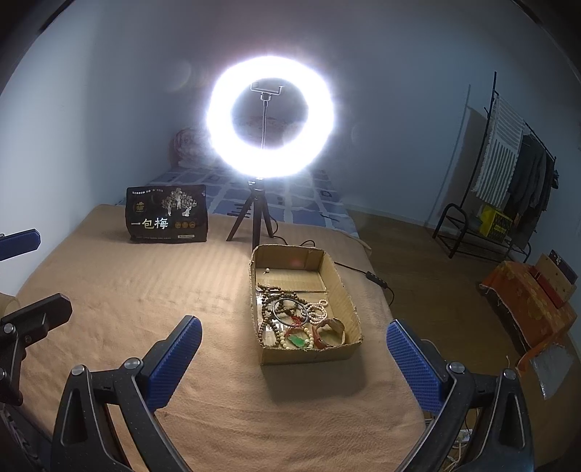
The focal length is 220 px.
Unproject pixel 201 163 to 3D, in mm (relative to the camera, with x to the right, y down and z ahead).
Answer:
(-527, -517, 1149)

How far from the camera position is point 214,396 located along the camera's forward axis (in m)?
0.264

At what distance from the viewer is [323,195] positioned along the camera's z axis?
1.118 m

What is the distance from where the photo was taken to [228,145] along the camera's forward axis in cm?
44.3

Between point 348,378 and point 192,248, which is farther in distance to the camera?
point 192,248

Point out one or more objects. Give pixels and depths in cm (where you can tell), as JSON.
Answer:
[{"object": "ring light", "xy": [271, 116]}, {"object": "clothes rack", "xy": [486, 128]}, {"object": "pouch", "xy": [166, 214], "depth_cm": 51.7}, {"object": "blanket", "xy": [225, 363], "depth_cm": 31.5}, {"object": "bed", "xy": [312, 198], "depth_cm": 104.0}, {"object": "low covered stand", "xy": [527, 301]}]

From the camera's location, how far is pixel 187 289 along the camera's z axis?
429 millimetres

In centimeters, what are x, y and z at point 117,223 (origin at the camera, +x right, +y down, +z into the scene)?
(-57.7, -9.6, 56.5)

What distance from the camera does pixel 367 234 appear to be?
1.565 meters

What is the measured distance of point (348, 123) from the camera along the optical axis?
149.6cm

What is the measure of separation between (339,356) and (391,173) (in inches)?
70.89

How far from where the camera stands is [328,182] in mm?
1345

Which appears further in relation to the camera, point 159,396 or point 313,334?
point 313,334

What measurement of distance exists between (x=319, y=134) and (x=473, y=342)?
1186 mm

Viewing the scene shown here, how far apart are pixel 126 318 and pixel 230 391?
0.802ft

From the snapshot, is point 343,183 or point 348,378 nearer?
point 348,378

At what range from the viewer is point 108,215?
23.10 inches

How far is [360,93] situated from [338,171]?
0.696m
